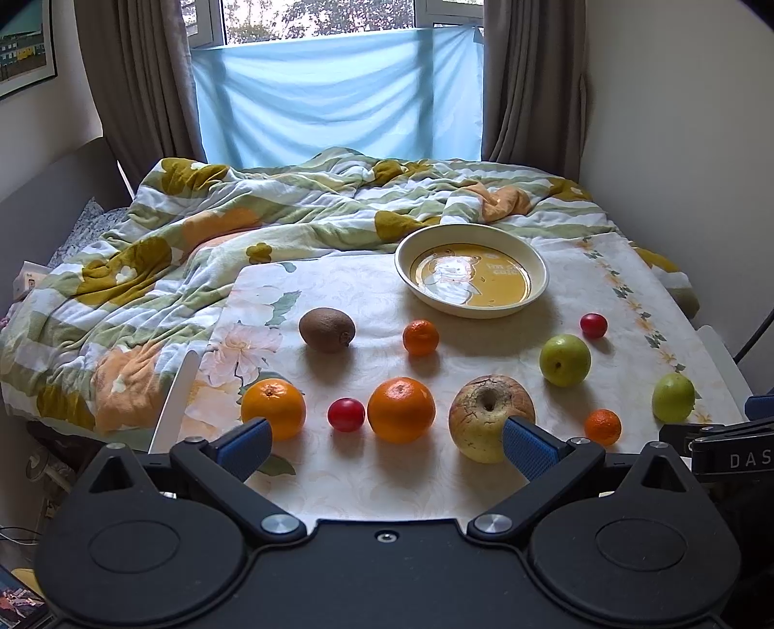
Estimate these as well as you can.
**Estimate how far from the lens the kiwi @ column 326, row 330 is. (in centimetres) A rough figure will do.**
Estimated at 36 centimetres.

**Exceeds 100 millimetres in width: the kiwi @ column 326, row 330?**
No.

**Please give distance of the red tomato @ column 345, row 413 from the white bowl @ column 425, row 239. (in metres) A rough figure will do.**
I get 0.30 metres.

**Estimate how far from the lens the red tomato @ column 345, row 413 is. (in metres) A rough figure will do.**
The depth is 0.30 metres.

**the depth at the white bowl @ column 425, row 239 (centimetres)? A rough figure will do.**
It's 50 centimetres away.

